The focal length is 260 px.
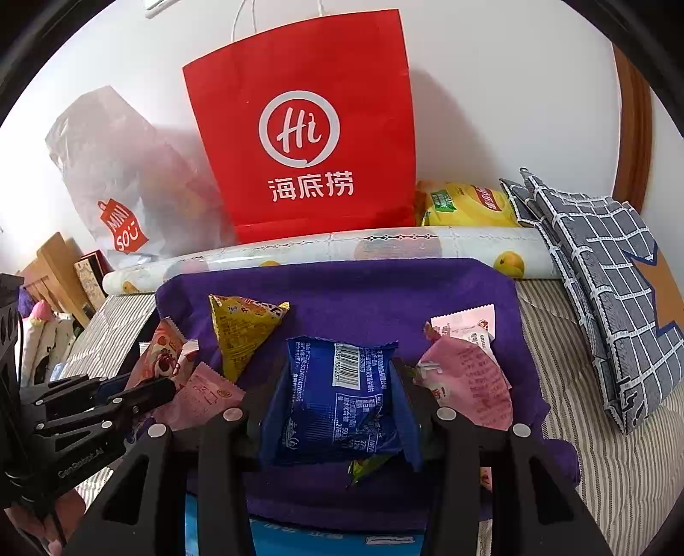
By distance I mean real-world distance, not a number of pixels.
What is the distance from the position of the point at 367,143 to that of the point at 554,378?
0.888 ft

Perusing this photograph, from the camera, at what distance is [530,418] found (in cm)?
10.9

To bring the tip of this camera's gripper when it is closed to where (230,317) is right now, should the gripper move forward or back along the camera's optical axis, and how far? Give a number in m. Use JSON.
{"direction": "forward", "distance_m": 0.059}

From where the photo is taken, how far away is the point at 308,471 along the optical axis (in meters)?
0.142

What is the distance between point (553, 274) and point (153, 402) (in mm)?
383

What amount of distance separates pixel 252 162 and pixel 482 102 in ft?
1.063

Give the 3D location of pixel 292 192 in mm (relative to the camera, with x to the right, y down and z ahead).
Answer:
(-49, -115, 270)

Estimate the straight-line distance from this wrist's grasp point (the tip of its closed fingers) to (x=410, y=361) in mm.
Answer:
84

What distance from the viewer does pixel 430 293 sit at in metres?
0.230

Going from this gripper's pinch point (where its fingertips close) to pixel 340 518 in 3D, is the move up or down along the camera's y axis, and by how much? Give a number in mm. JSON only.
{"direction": "down", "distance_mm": 72}

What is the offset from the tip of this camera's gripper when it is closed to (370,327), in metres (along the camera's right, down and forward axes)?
(0.027, -0.011, 0.091)

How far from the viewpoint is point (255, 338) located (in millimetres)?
208

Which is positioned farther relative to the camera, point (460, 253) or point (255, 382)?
point (460, 253)

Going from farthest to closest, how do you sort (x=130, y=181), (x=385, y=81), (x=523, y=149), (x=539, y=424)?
(x=523, y=149) → (x=130, y=181) → (x=385, y=81) → (x=539, y=424)

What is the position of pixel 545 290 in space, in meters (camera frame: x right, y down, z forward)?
(0.231, -0.008, 0.226)

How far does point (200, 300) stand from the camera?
0.888 ft

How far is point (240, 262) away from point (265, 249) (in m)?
0.031

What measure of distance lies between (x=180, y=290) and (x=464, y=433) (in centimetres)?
30.3

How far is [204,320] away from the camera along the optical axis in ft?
0.837

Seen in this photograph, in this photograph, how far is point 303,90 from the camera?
18.9 centimetres

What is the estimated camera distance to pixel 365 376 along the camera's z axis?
0.107 meters

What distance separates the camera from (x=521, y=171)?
226 millimetres

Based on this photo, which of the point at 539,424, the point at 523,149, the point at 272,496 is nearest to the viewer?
the point at 539,424

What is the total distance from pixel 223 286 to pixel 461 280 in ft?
0.780

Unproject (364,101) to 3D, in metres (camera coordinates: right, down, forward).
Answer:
(0.025, -0.178, 0.189)

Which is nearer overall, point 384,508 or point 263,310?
point 384,508

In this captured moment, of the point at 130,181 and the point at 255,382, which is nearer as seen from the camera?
the point at 255,382
